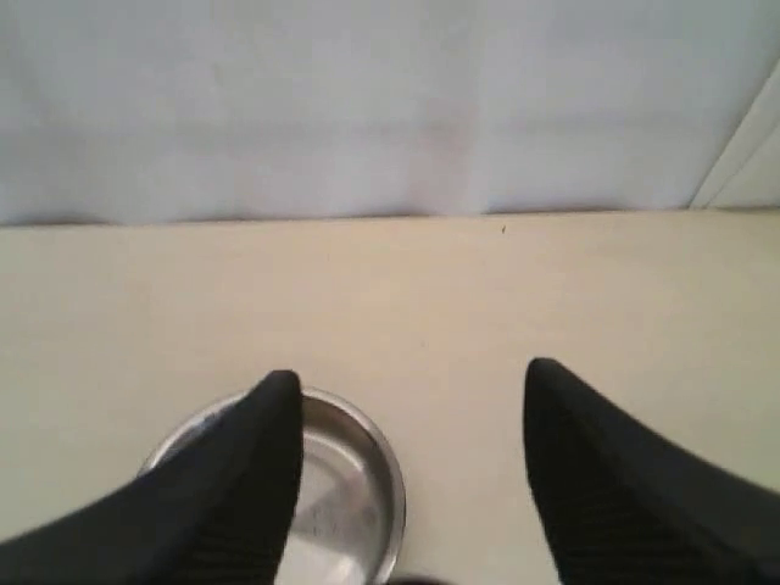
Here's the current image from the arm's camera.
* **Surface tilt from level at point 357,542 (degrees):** 5
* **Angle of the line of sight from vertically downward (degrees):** 40
